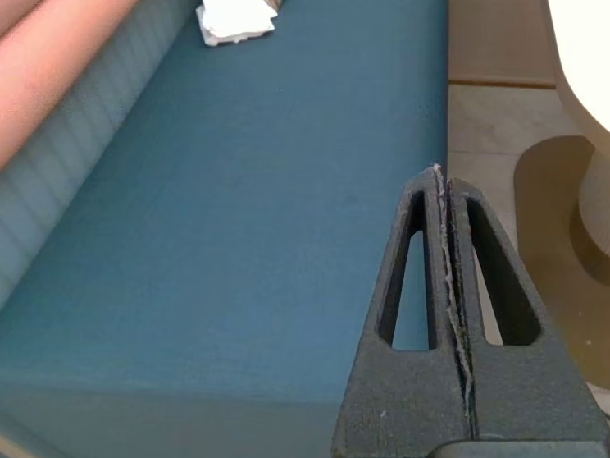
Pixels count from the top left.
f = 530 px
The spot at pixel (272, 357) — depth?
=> about 61.6cm
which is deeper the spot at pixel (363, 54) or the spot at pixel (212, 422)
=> the spot at pixel (363, 54)
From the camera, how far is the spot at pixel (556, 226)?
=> about 115.8cm
